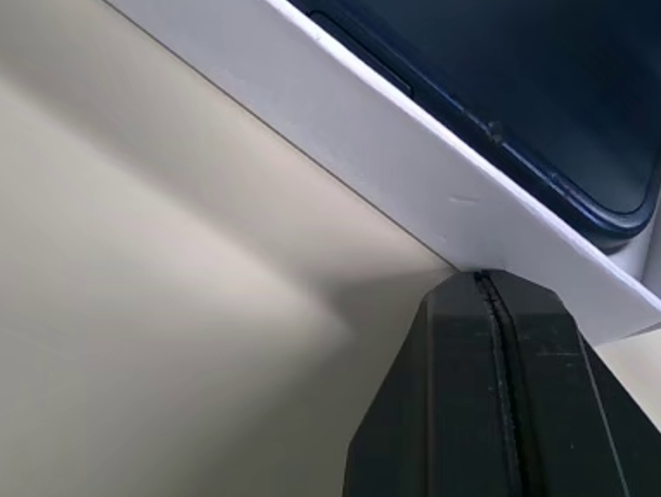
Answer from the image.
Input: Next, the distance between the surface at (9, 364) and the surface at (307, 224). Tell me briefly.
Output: 4.0 centimeters
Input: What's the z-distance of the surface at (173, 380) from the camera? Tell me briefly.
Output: Around 8.2 centimeters.
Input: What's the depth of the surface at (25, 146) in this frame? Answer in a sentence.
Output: Its depth is about 8.4 centimeters.
